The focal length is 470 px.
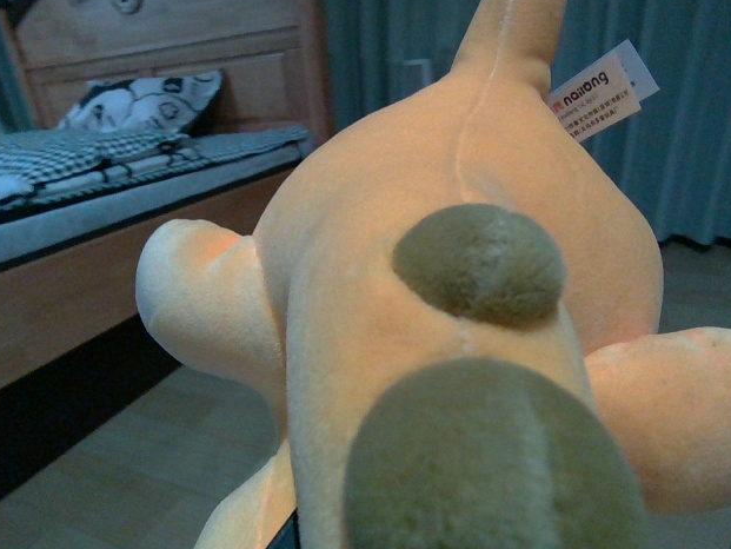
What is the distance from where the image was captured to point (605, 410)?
10.0 centimetres

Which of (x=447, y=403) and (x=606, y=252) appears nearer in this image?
(x=447, y=403)

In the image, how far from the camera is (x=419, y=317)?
0.205 feet

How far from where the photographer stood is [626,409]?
0.099m

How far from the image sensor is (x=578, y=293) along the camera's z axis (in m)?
0.108

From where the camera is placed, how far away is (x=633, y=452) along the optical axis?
0.097m

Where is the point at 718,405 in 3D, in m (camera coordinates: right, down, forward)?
(0.072, 0.027, 0.095)

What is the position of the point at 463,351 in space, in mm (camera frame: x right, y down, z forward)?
(12, 10, 59)

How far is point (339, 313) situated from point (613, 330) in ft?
0.252

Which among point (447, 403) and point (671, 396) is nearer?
point (447, 403)

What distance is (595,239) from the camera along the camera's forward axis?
0.372 feet

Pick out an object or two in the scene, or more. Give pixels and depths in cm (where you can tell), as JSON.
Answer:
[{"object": "white sewn-in tag", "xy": [602, 92]}, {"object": "plush toy", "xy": [460, 289], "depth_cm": 6.0}]

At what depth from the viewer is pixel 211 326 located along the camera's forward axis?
12.2 centimetres

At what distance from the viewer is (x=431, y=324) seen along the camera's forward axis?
62 millimetres

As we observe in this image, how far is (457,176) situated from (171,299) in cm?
8.3

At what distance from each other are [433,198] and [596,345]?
0.058 meters

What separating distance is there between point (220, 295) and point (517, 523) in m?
0.096
